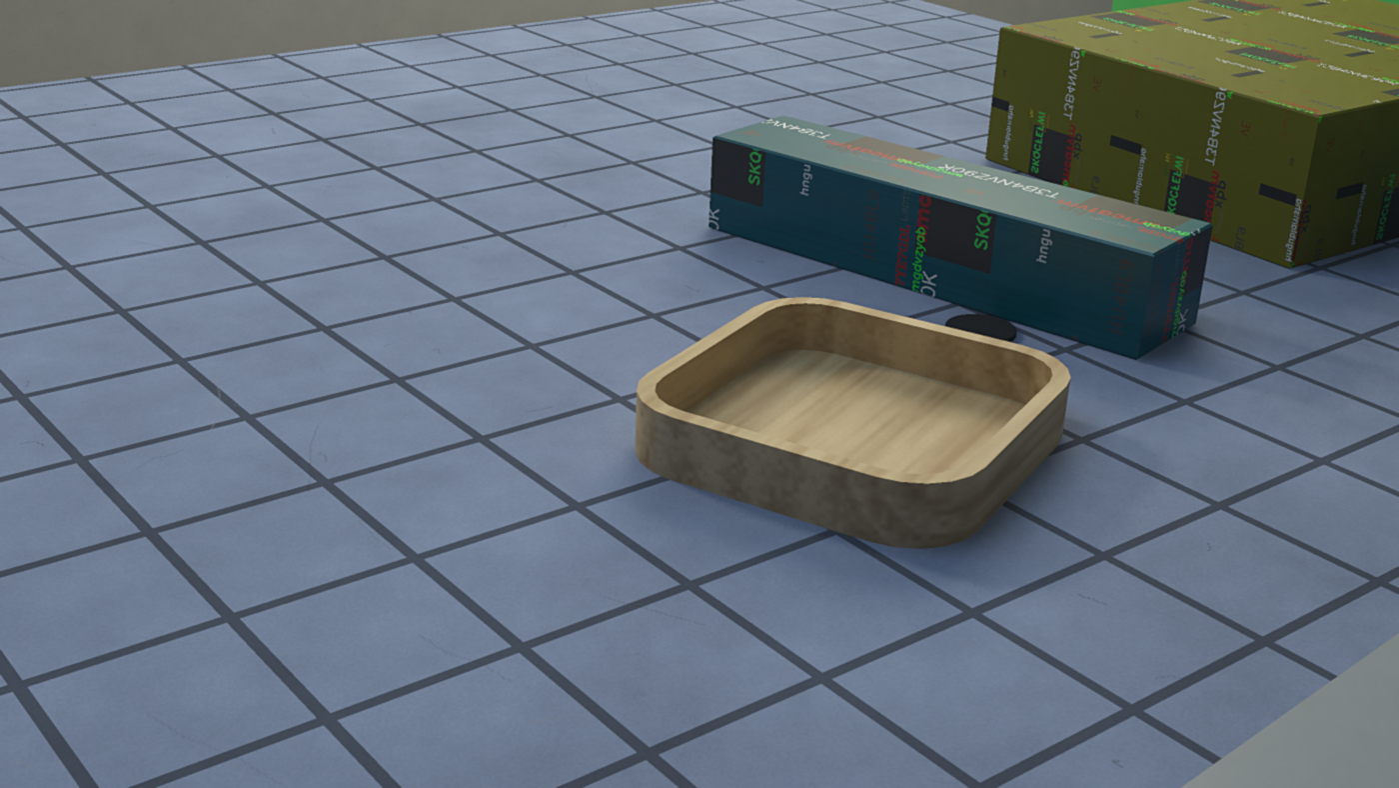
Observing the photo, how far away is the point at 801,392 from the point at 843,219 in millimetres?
122

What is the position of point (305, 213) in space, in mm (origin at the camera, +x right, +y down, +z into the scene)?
(-155, -71, 672)

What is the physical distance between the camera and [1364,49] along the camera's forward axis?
0.74 meters

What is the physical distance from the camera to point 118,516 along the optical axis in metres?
0.45

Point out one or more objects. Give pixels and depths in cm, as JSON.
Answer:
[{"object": "coin", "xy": [983, 326], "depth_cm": 58.6}, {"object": "tray", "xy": [856, 413], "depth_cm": 51.5}]

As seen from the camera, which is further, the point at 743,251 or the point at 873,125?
the point at 873,125

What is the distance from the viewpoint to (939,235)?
604 millimetres

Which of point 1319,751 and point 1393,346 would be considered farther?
point 1393,346

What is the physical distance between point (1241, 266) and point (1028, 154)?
0.13 m

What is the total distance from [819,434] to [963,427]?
0.04 meters

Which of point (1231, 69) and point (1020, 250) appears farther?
point (1231, 69)

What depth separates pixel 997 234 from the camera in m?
0.59

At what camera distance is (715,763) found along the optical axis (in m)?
0.36

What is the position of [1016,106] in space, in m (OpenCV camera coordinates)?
(0.140, -0.127, 0.754)

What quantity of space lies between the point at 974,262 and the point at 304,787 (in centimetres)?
33.2

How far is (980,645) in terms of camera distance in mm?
406

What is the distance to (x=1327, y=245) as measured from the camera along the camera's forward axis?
0.67 m

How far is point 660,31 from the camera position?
988 mm
